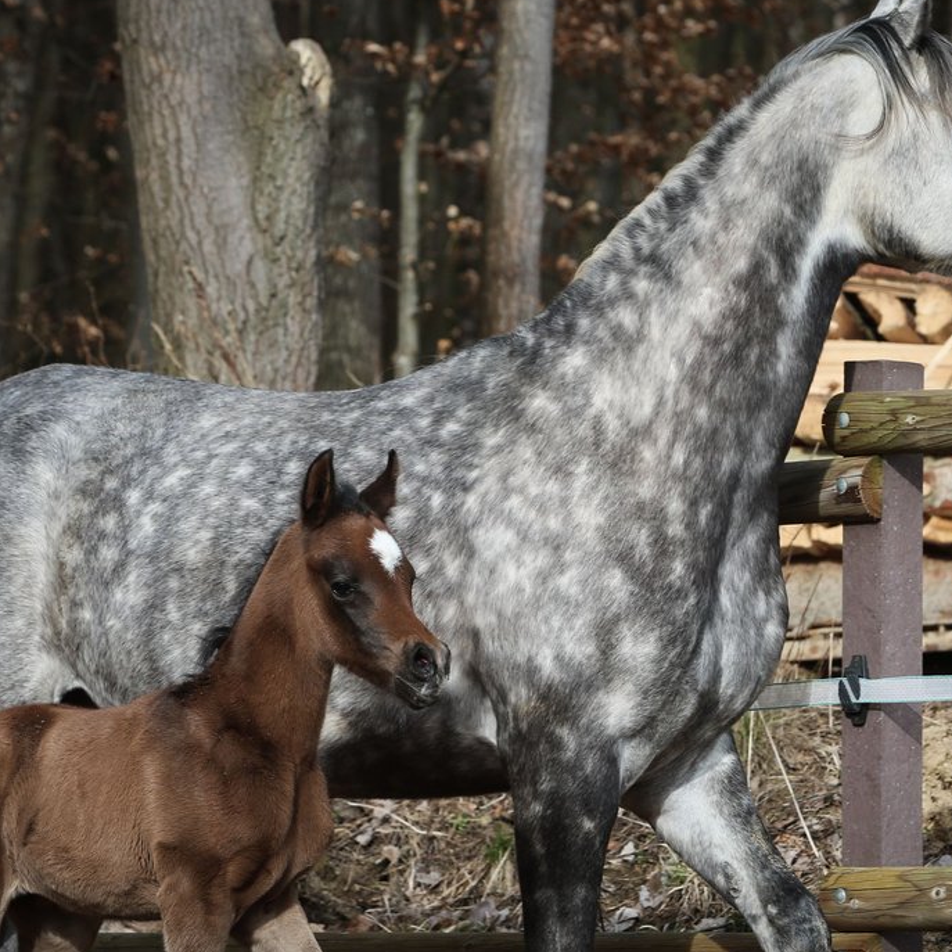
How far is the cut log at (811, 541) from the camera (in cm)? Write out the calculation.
Endpoints: (779, 540), (842, 540)
Real size ≈ 25.7 cm
Apparent size = 842 - 779 = 63 px
Focal length ≈ 3490 px
Depth = focal length * real size / apparent size = 3490 * 25.7 / 63 = 1423.7 cm
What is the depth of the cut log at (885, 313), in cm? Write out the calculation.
Endpoints: (855, 292), (924, 341)
Real size ≈ 35.3 cm
Apparent size = sqrt((924 - 855)^2 + (341 - 292)^2) = 85 px
Depth = focal length * real size / apparent size = 3490 * 35.3 / 85 = 1449.4 cm
